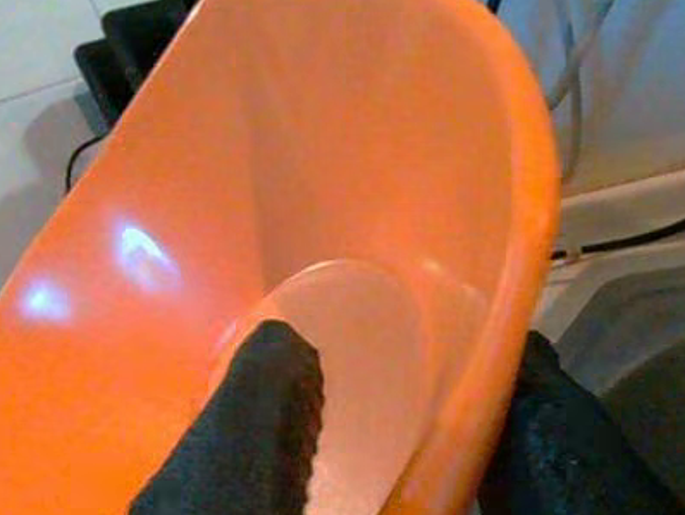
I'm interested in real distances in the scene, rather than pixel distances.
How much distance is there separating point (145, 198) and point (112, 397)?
0.069 meters

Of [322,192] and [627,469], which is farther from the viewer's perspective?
[322,192]

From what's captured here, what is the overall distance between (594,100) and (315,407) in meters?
0.402

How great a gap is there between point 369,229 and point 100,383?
0.391 ft

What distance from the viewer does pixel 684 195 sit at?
1.393 ft

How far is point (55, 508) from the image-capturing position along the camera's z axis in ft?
0.700

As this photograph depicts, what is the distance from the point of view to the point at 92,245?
0.797ft

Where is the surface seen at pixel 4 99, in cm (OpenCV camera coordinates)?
(-39.5, -18.4, 81.8)

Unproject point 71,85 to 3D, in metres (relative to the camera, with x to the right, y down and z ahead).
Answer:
(-0.339, -0.214, 0.878)

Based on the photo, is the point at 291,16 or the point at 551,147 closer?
the point at 551,147

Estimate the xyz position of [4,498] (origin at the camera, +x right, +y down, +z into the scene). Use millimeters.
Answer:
(-107, 76, 212)

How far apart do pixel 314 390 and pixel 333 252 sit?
111 millimetres

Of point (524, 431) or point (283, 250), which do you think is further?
point (283, 250)

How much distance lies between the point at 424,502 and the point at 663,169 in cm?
41.8

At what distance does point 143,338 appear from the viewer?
238mm

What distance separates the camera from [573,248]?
1.538 feet

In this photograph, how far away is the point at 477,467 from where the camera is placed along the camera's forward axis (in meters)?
0.072

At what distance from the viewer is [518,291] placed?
3.05 inches

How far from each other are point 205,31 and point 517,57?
0.423 feet

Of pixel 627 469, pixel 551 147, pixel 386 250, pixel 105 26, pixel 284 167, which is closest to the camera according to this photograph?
pixel 627 469

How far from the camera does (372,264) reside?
17.7cm

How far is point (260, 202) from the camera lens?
0.701ft

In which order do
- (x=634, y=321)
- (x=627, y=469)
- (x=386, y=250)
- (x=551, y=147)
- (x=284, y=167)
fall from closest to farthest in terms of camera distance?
(x=627, y=469) → (x=551, y=147) → (x=386, y=250) → (x=284, y=167) → (x=634, y=321)
